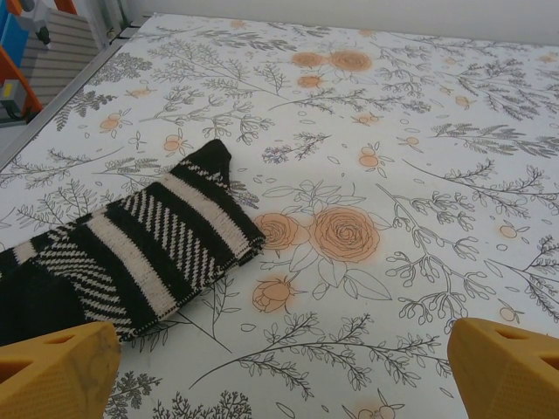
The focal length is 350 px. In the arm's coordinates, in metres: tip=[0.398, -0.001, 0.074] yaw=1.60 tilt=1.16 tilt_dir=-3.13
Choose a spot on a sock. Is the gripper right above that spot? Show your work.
Sock: at (131, 236)
Going straight down, the gripper lands at: (278, 397)
Error right in the picture ≈ -0.078 m
Error up in the picture ≈ 0.072 m
Picture right, in the arm's axes = (cos(yaw), sin(yaw)) = (cos(1.60), sin(1.60)) = (-0.029, 1.000)
Picture up, in the arm's axes = (-sin(yaw), cos(yaw)) = (-1.000, -0.029)
Move = error right · picture right + error up · picture up = -0.078 · (-0.029, 1.000) + 0.072 · (-1.000, -0.029) = (-0.070, -0.080) m
Goal = tip + move = (0.398, -0.001) + (-0.070, -0.080) = (0.328, -0.081) m
Length of the move = √((-0.070)² + (-0.080)²) = 0.106 m
Lined up (within 0.02 m)? 0.106 ≥ 0.02, so no
